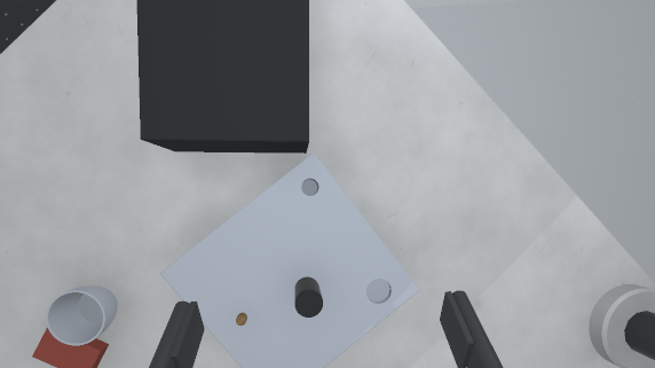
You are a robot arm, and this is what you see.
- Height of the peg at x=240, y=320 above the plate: 0.9 centimeters
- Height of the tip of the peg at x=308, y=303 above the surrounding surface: 4.2 centimeters
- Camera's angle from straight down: 5 deg
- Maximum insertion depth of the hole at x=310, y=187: 2.4 centimeters
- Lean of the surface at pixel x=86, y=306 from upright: 90 deg
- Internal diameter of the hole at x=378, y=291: 2.3 centimeters
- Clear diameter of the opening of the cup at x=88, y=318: 4.5 centimeters
